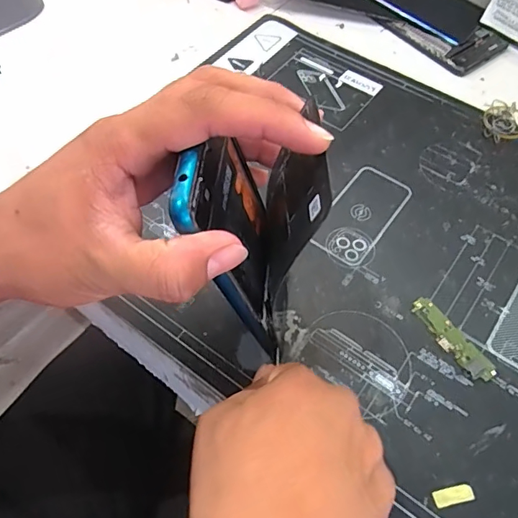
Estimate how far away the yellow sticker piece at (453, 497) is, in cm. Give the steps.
Endpoints: (433, 500), (473, 490)
Physical size ≈ 2.3 cm
Apparent size = √((473 - 433)² + (500 - 490)²) = 41 px
Focal length ≈ 480 px
Depth = focal length · physical size / apparent size = 480 · 2.3 / 41 = 26.9 cm
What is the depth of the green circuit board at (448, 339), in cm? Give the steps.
Endpoints: (413, 302), (491, 379)
Physical size ≈ 7.3 cm
Apparent size = √((491 - 413)² + (379 - 302)²) = 110 px
Depth = focal length · physical size / apparent size = 480 · 7.3 / 110 = 31.9 cm
